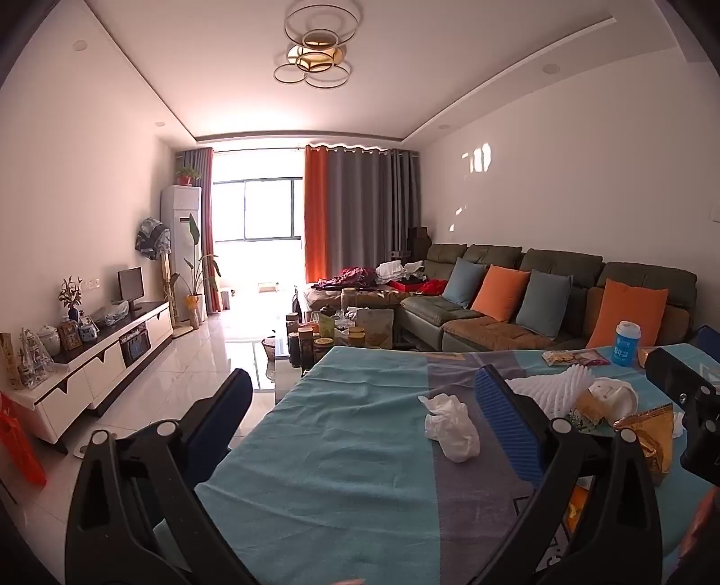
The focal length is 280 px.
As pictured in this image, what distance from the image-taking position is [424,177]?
3778mm

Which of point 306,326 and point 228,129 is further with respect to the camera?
point 228,129

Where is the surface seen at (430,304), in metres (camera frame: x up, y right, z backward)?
(-0.125, 0.557, -2.213)

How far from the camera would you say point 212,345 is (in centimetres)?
234.9

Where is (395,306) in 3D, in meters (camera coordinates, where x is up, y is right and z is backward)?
(-0.157, 0.303, -2.516)

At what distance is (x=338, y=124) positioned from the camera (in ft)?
9.83

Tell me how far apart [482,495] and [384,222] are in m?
3.91

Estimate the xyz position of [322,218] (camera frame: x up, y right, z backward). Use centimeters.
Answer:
(96.6, -54.0, -365.5)

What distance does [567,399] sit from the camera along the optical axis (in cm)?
21.6

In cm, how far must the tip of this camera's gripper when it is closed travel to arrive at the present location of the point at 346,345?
104.6

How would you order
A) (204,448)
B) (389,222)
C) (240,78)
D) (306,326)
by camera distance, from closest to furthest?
1. (204,448)
2. (306,326)
3. (240,78)
4. (389,222)

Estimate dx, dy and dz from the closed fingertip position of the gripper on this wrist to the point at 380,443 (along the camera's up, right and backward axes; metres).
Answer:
(-0.124, 0.019, -0.121)

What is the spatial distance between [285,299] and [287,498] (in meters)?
3.77

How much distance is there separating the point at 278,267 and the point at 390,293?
2.10 metres

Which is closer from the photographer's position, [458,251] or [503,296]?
[503,296]

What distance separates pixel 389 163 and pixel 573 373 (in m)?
4.02

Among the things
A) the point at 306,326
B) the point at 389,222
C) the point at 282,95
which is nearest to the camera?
the point at 306,326

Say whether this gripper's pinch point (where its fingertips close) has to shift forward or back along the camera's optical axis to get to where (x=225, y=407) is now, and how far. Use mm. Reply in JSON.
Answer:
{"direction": "back", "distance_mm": 52}

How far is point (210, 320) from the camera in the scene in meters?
3.15

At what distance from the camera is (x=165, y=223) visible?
8.818ft

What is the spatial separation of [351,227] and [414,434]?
369.8cm

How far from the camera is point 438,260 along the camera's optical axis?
3.02 meters

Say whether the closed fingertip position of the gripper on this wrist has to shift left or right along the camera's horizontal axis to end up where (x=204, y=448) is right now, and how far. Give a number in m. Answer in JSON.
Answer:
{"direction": "left", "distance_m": 0.047}

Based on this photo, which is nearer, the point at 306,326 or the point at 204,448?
the point at 204,448

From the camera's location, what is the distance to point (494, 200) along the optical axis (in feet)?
7.95

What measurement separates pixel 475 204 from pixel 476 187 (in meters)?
0.19

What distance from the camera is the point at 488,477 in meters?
0.19
